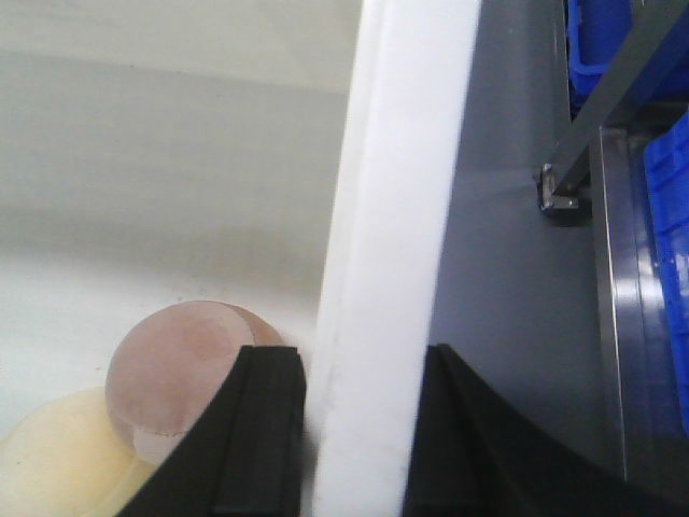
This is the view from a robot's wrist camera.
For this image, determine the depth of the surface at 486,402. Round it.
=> 9 cm
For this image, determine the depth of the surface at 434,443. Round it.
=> 8 cm
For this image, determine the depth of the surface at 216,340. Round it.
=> 26 cm
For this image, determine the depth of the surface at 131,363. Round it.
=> 26 cm
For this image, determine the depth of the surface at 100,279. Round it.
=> 32 cm
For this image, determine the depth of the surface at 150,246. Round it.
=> 32 cm
